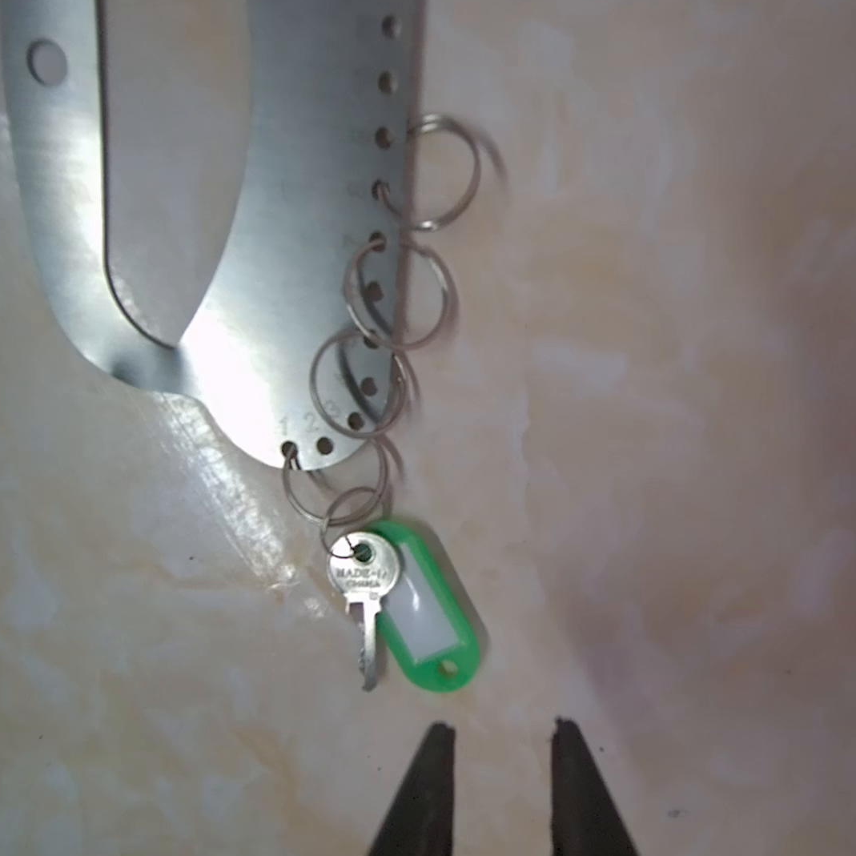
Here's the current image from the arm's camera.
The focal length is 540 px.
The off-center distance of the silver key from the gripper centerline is 0.033 meters to the left.
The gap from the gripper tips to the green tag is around 0.054 meters.
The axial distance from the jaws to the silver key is 0.050 meters.
